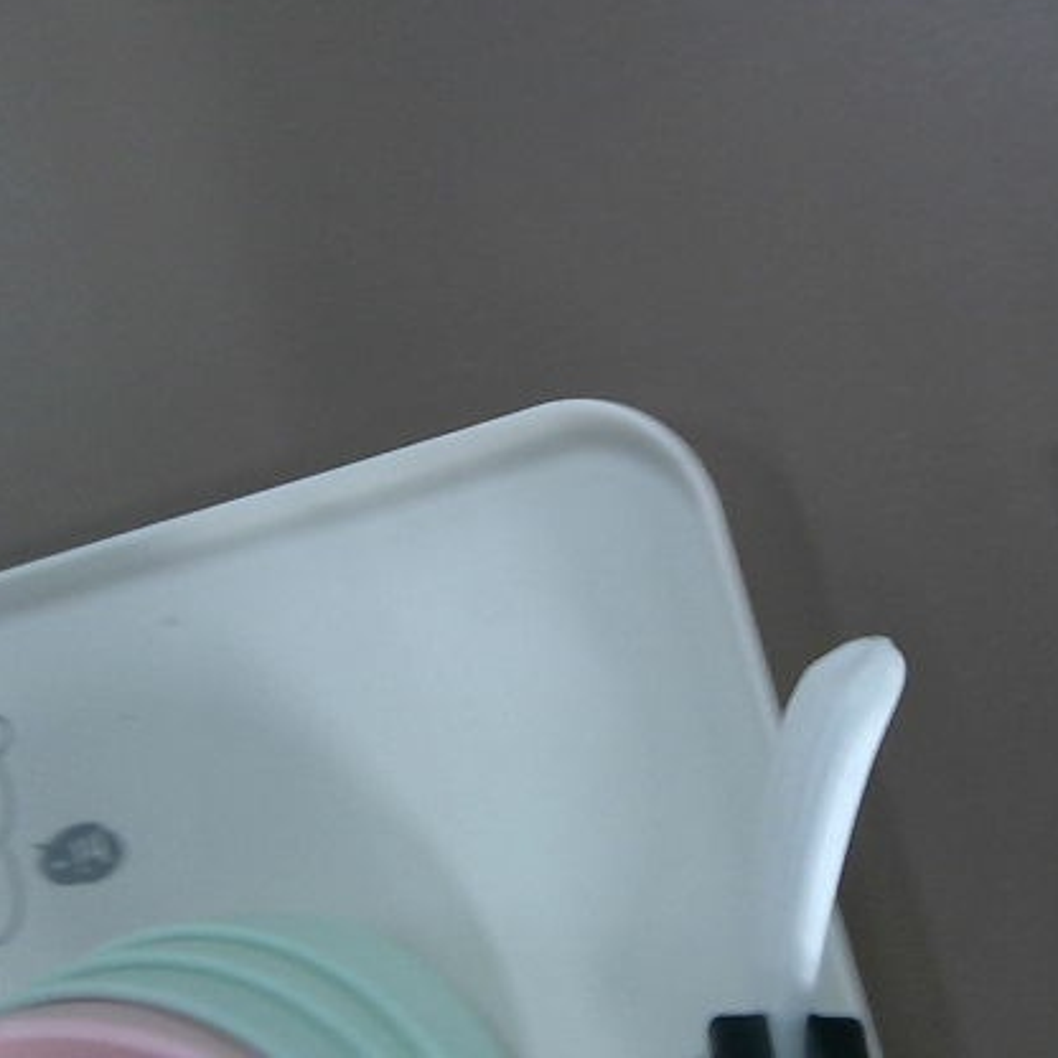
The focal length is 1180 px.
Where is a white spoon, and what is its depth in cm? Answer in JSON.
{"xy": [843, 700], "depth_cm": 19.4}
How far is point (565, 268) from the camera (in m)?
0.292
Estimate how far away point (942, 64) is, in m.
0.271
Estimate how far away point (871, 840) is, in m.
0.268
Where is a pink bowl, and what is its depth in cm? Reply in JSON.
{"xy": [80, 1021], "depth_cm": 20.6}
